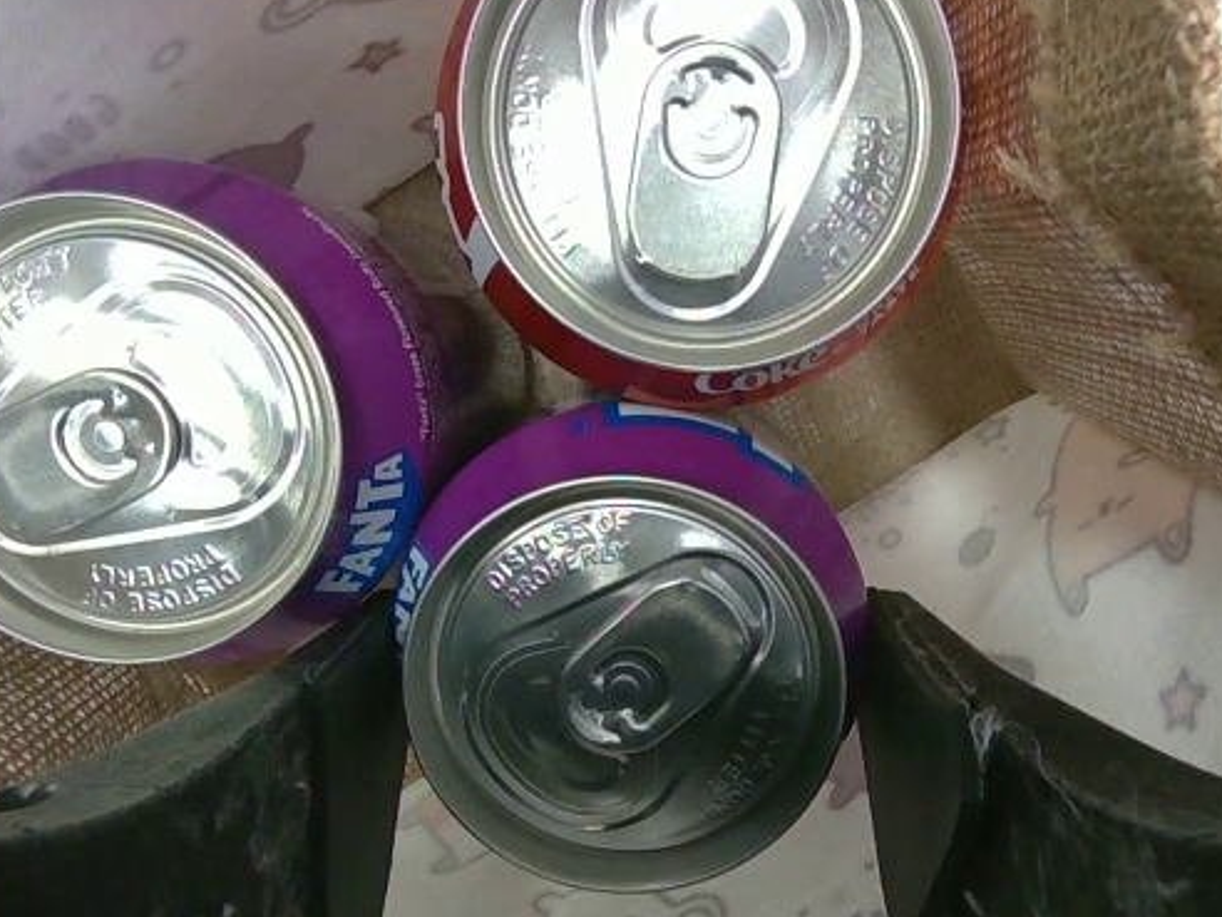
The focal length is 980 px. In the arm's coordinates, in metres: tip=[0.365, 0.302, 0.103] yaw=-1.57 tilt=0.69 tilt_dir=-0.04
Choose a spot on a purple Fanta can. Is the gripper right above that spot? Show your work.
Purple Fanta can: at (110, 458)
Going straight down, the gripper lands at: (640, 606)
Gap right in the image ≈ -0.060 m
Gap up in the image ≈ 0.028 m
Image right, in the arm's axes = (cos(yaw), sin(yaw)) = (cos(-1.57), sin(-1.57)) = (0.001, -1.000)
Image up, in the arm's axes = (-sin(yaw), cos(yaw)) = (1.000, 0.001)
Move = gap right * image right + gap up * image up = -0.060 * (0.001, -1.000) + 0.028 * (1.000, 0.001) = (0.028, 0.060) m
Target = tip + move = (0.365, 0.302) + (0.028, 0.060) = (0.393, 0.362) m
Length of the move = sqrt(0.028^2 + 0.060^2) = 0.066 m
Lined up (within 0.02 m)? 0.066 >= 0.02, so no
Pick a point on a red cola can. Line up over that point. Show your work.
Red cola can: at (706, 123)
Going straight down, the gripper lands at: (640, 606)
Gap right in the image ≈ 0.007 m
Gap up in the image ≈ 0.064 m
Image right, in the arm's axes = (cos(yaw), sin(yaw)) = (cos(-1.57), sin(-1.57)) = (0.001, -1.000)
Image up, in the arm's axes = (-sin(yaw), cos(yaw)) = (1.000, 0.001)
Move = gap right * image right + gap up * image up = 0.007 * (0.001, -1.000) + 0.064 * (1.000, 0.001) = (0.064, -0.007) m
Target = tip + move = (0.365, 0.302) + (0.064, -0.007) = (0.429, 0.295) m
Length of the move = sqrt(0.064^2 + (-0.007)^2) = 0.064 m
Already lined up (within 0.02 m)? 0.064 >= 0.02, so no
